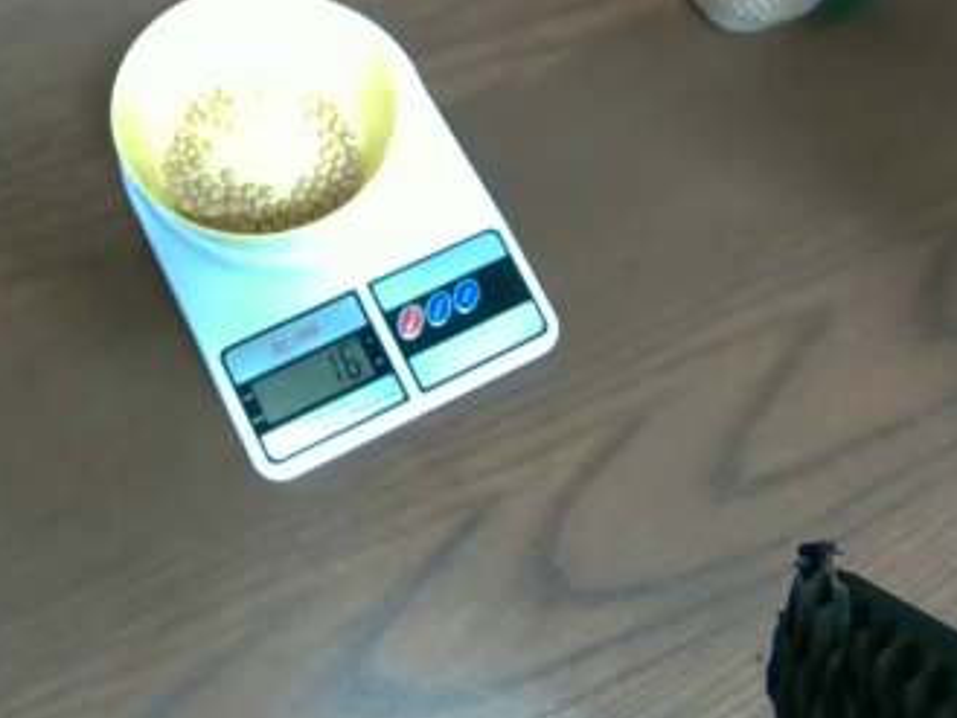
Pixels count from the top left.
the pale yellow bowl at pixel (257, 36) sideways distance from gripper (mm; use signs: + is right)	-39
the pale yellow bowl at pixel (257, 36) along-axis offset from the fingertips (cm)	36
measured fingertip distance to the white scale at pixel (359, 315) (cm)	33
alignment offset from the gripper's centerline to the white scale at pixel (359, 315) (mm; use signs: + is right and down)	(7, 125)
